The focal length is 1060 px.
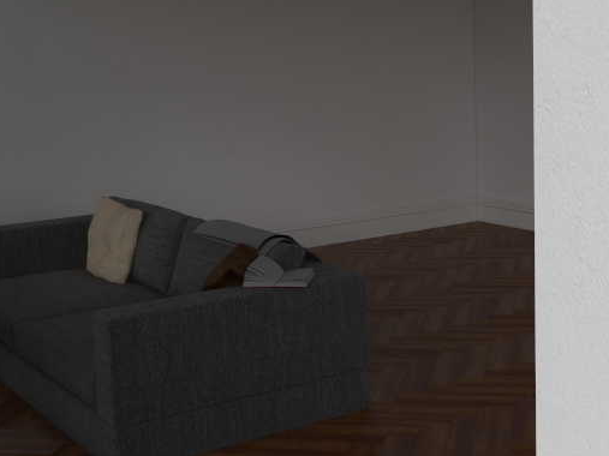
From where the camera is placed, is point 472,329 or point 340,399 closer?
point 340,399

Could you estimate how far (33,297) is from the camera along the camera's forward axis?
582 centimetres

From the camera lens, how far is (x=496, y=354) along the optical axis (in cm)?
571

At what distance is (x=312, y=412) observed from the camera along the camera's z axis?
482cm

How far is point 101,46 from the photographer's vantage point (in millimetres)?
7764

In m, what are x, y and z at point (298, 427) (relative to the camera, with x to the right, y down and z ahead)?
(-0.02, 0.89, 4.78)

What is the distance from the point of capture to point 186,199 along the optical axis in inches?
326

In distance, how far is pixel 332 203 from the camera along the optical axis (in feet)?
29.5

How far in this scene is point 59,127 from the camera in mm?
7685

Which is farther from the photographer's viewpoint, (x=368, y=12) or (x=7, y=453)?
(x=368, y=12)

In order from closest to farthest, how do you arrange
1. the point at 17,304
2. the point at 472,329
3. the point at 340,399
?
the point at 340,399 → the point at 17,304 → the point at 472,329

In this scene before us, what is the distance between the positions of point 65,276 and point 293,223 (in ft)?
9.23

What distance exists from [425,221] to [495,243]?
36.9 inches

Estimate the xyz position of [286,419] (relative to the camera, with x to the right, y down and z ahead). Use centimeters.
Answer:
(-8, 84, 475)

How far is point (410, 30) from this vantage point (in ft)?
30.1

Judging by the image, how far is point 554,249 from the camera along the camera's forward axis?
0.79 meters

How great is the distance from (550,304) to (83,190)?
7261mm

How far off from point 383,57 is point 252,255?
4.47 meters

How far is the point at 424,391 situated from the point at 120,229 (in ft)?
6.62

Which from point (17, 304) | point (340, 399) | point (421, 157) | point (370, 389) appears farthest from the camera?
point (421, 157)

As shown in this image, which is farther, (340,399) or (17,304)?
(17,304)

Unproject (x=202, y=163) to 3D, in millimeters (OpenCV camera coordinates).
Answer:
(-786, -499, 8307)

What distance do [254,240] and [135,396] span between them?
107cm
